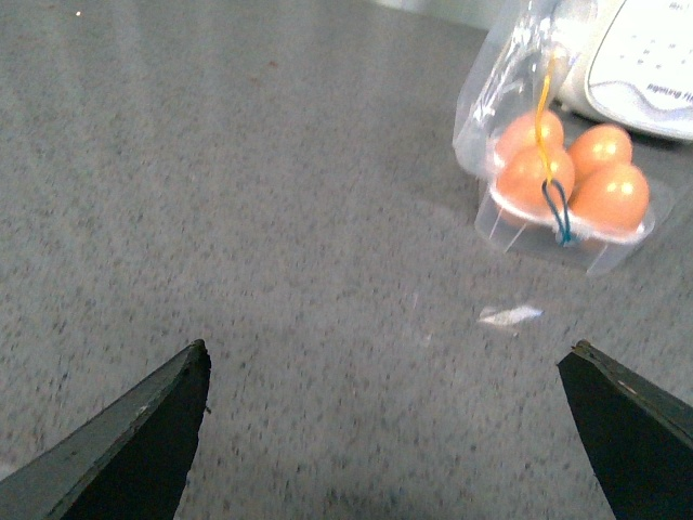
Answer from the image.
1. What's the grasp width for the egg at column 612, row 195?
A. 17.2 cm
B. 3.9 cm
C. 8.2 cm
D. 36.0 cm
B. 3.9 cm
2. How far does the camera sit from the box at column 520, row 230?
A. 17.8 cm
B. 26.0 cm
B. 26.0 cm
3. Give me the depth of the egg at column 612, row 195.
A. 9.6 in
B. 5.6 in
A. 9.6 in
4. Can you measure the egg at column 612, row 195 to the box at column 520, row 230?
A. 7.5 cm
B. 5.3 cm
B. 5.3 cm
